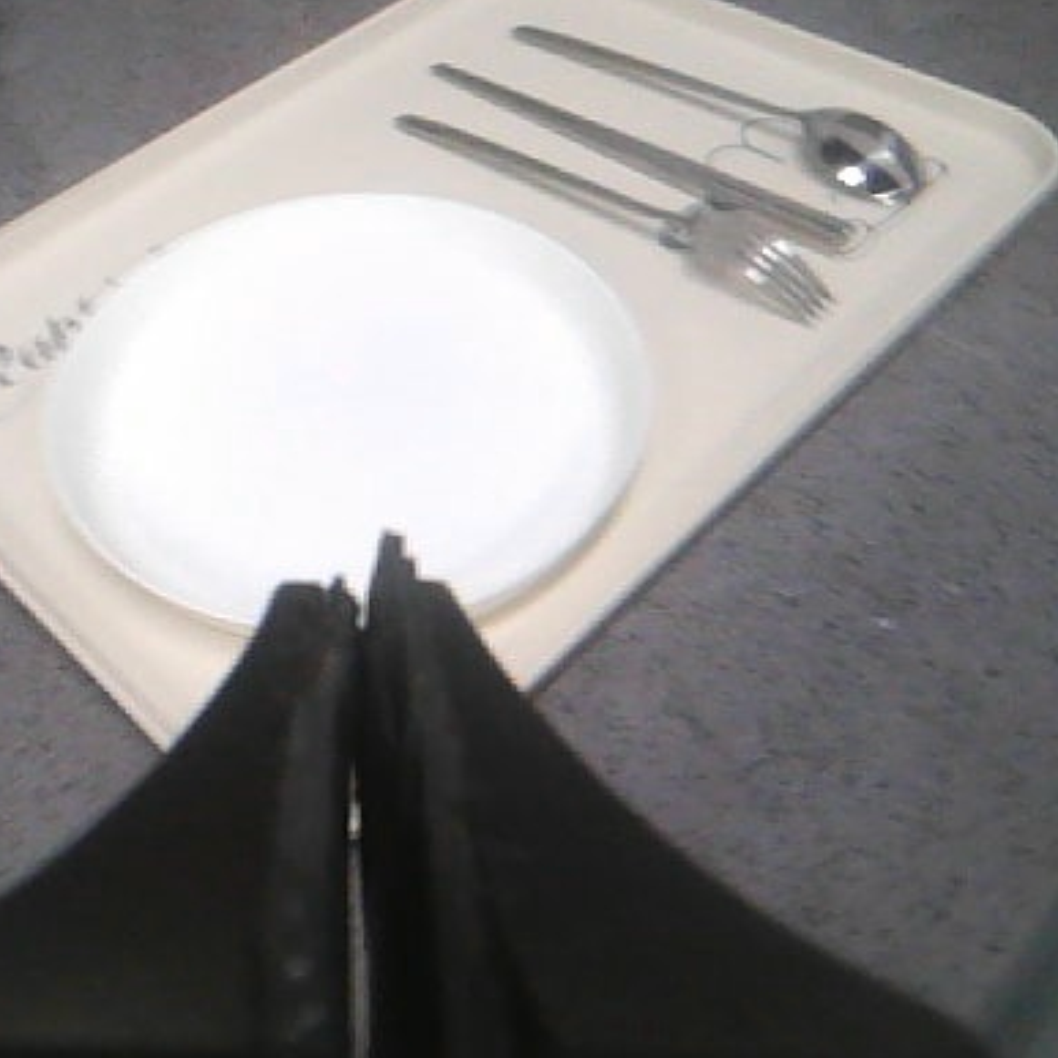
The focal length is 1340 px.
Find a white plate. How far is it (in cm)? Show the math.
Position in the image: (329, 373)
Opposite edges: (45, 427), (650, 384)
Apparent span = √((650 - 45)² + (427 - 384)²) = 607 px
Real span ≈ 18.7 cm
Depth = focal length · real span / apparent span = 1340 · 18.7 / 607 = 41.3 cm
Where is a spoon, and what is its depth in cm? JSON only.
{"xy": [859, 154], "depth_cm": 49.2}
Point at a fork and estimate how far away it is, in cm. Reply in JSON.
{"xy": [750, 263], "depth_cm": 46.1}
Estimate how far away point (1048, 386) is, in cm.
41.3
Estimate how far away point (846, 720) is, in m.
0.340
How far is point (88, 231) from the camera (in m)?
0.511
